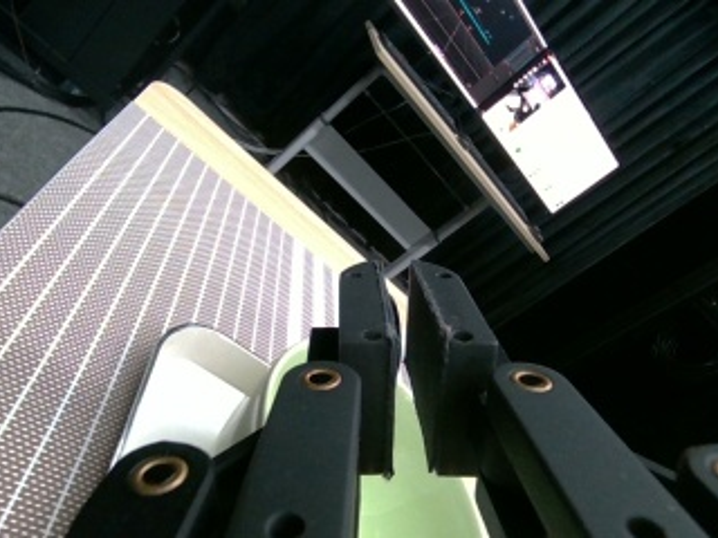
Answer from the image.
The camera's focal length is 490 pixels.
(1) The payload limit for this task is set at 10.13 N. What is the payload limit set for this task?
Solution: 10.13 N.
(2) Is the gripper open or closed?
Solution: Nearly closed.
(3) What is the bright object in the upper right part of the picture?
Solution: It is an illuminated display screen.
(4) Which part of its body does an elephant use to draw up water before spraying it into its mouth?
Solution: An elephant uses its trunk to draw up water.
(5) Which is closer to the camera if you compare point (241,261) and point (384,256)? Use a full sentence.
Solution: In the comparison between point (241,261) and point (384,256), the closer to the camera is point (241,261).
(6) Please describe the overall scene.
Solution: A black gripper extends over a pale green object and a white container beside a surface with a dotted, striped covering and a light wooden edge. Beyond it are a stand with metallic supports and a bright display. Dark, pleated curtains fill much of the background.
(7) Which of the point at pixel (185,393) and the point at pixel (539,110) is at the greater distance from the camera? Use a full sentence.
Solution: Of the point at pixel (185,393) and the point at pixel (539,110), the one farther from the camera is the point at pixel (539,110).
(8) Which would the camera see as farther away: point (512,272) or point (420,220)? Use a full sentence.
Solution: Depth comparison of point (512,272) and point (420,220): the farther is point (512,272).
